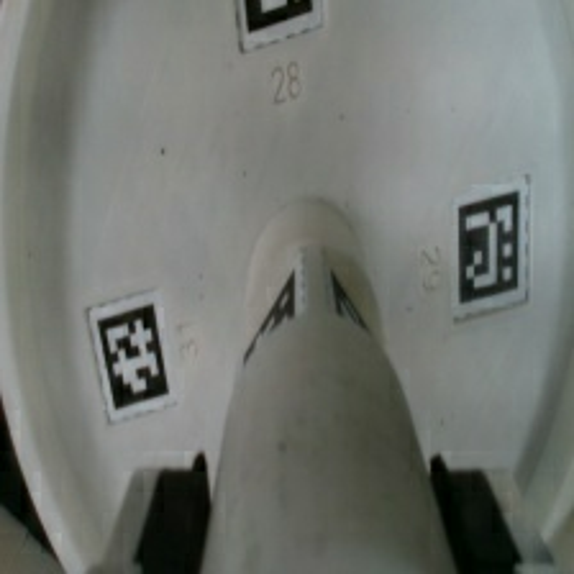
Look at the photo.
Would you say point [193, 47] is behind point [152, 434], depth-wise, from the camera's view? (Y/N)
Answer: N.
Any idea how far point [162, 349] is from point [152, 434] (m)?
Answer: 0.020m.
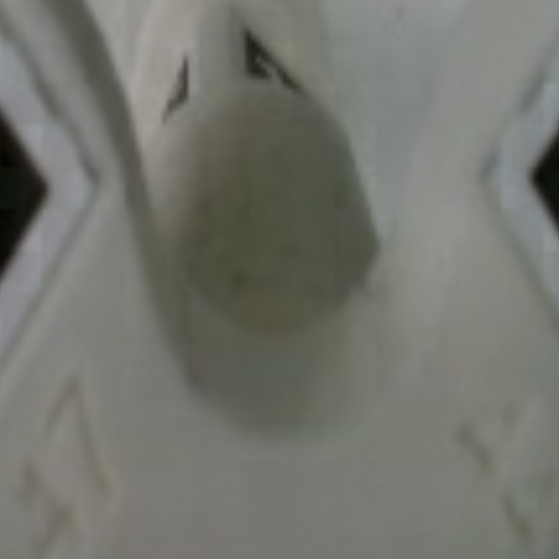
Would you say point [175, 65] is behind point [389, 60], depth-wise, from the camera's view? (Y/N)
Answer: N.
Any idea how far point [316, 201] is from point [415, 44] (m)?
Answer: 0.083m.
